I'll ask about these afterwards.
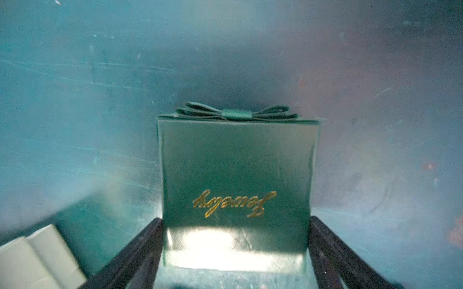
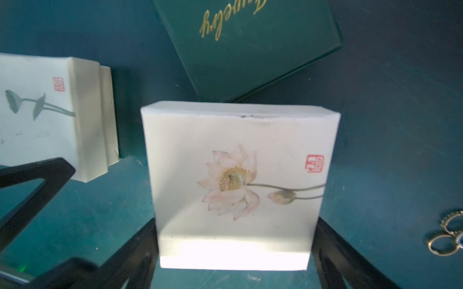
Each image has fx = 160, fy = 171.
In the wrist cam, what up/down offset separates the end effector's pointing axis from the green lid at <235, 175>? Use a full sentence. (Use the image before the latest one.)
The up/down move of the end effector in its own frame that lines it up with the green lid at <235, 175> is 3.7 cm up.

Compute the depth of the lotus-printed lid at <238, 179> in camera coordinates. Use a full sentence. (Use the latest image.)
Along the camera's viewing axis, the lotus-printed lid at <238, 179> is 7.7 cm out.

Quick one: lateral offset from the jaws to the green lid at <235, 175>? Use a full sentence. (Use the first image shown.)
The left/right displacement of the green lid at <235, 175> relative to the tool tip is 0.2 cm right.

